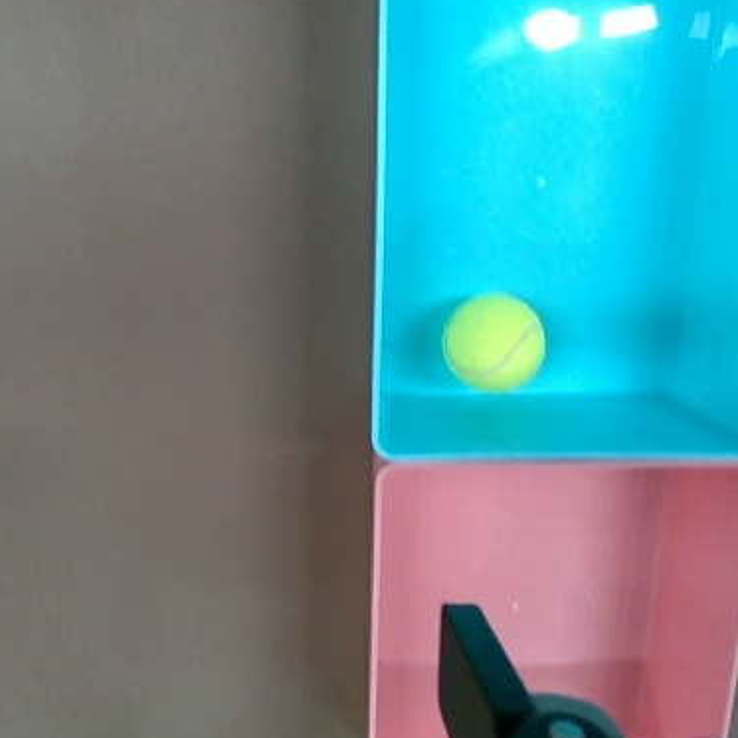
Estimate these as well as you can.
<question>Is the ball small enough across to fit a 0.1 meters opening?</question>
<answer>yes</answer>
